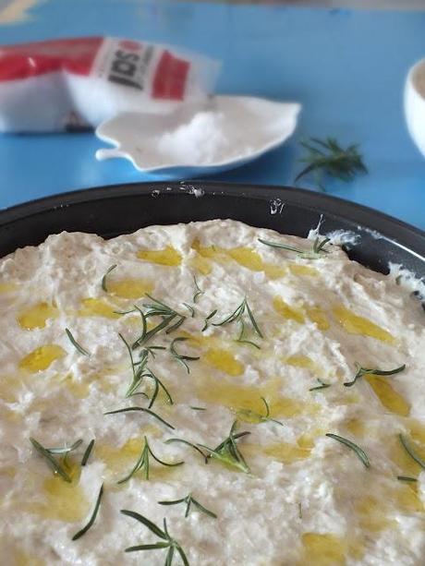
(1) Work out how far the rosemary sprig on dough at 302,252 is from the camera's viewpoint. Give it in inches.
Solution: about 22.5in
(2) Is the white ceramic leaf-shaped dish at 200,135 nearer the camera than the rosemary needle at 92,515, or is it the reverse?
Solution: the rosemary needle
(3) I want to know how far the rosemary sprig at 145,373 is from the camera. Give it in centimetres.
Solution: about 50.0cm
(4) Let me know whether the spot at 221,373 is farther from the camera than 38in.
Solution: no
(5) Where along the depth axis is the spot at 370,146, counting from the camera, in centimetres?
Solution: about 77.7cm
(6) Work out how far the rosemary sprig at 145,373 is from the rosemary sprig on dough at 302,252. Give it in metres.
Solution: about 0.118m
